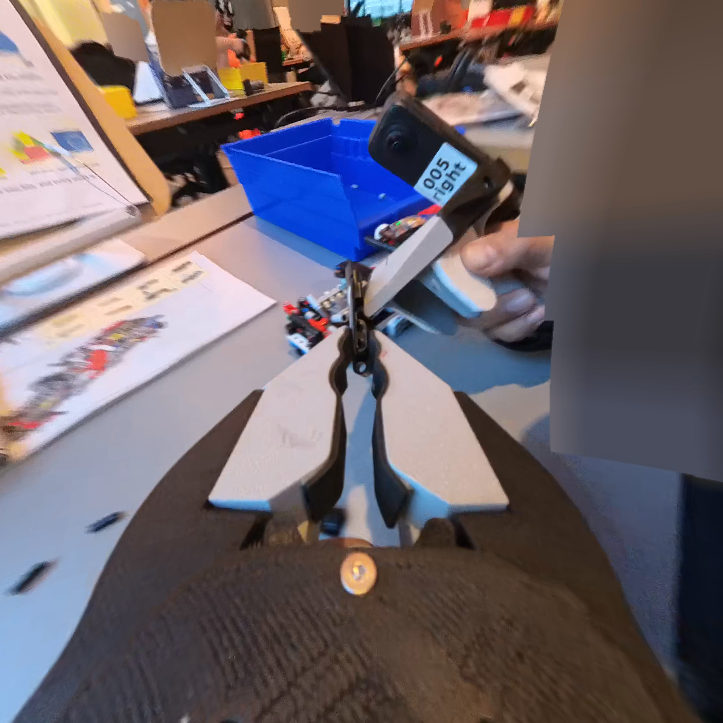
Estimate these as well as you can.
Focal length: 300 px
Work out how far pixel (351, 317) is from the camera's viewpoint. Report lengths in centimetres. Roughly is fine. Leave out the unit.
14
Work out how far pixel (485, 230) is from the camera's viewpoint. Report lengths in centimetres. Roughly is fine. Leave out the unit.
21
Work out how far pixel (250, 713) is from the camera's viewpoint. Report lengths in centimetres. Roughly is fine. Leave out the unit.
4
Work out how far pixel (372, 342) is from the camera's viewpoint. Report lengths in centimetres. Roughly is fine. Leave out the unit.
12
